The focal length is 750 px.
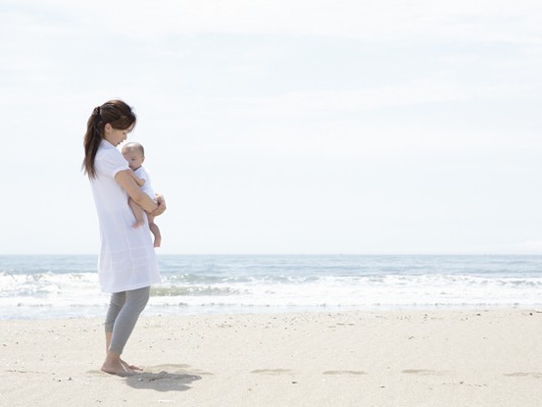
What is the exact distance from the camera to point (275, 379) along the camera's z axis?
5090 mm

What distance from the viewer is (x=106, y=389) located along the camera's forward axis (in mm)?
4581

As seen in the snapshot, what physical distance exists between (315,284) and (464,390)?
1900 centimetres

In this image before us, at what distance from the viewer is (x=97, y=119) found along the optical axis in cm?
504

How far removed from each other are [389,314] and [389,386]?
638 cm

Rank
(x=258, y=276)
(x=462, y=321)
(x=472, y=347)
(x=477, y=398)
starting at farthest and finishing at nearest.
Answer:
(x=258, y=276)
(x=462, y=321)
(x=472, y=347)
(x=477, y=398)

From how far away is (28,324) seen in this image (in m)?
10.2

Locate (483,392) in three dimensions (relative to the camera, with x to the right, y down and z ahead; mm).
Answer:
(1310, 1165, 4622)

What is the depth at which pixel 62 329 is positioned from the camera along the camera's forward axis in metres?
9.27

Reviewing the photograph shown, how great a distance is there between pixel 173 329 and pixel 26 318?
3.87 m

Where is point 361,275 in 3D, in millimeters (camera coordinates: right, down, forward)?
(3980, 3159, 33196)

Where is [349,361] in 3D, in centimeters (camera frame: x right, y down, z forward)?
(63, 127, 607)

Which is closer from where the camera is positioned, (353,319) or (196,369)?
(196,369)

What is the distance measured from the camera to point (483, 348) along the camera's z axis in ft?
22.6

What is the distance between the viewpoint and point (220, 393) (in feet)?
14.9

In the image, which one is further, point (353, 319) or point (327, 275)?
point (327, 275)

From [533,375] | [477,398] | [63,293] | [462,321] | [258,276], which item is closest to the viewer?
[477,398]

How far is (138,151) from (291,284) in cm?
1945

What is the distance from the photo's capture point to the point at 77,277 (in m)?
24.8

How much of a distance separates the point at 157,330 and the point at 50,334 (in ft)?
3.91

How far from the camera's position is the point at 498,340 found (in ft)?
24.5

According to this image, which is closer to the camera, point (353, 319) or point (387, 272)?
point (353, 319)

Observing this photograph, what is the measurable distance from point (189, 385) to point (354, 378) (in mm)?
1152
